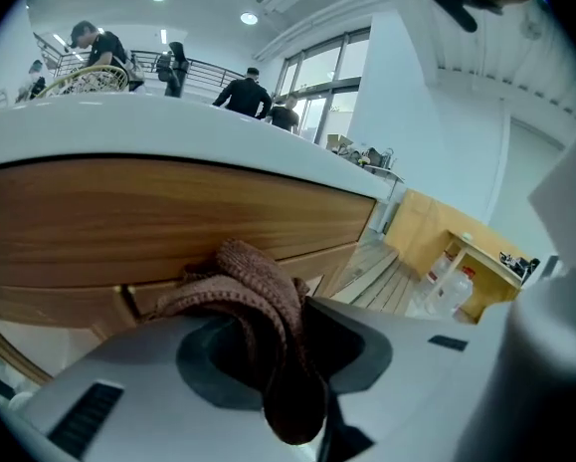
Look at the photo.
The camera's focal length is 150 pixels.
- Depth estimate for point (297, 332), please.
Options: 5.9 inches | 3.4 inches
- 3.4 inches
- What's the depth of point (304, 245) in this frame?
Options: 2.9 inches | 1.5 inches | 0.7 inches | 5.6 inches
- 5.6 inches
- Say the depth of point (319, 272).
Options: 7.7 inches | 12.9 inches | 21.8 inches
- 7.7 inches
- Is point (404, 262) or point (157, 273) the nearer one?
Options: point (404, 262) | point (157, 273)
- point (157, 273)
- Is the distance from the camera to point (244, 209) smaller than the distance from the camera to point (264, 99)?
Options: No | Yes
- Yes
